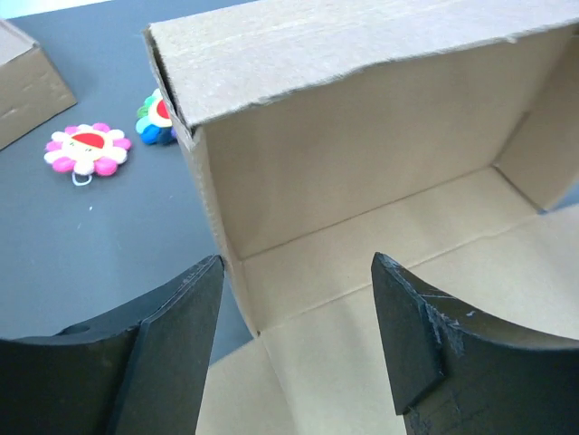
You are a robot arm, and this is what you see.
The approach-axis offset between the TCP and the pink flower toy at (83, 149) is 156 millimetres.
Measured along the approach axis, the fingertips are short of the plain brown cardboard die-cut box at (348, 130) by 85 millimetres.
The side offset from the fingertips to the pink flower toy at (83, 149) works out to 184 millimetres left.
The forward distance from the fingertips along the tool axis to the paper box at (34, 92) is 215 millimetres.
The lateral move that lines the hand up with the paper box at (34, 92) is 245 millimetres left.
The side offset from the fingertips to the plain brown cardboard die-cut box at (348, 130) works out to 29 millimetres right.
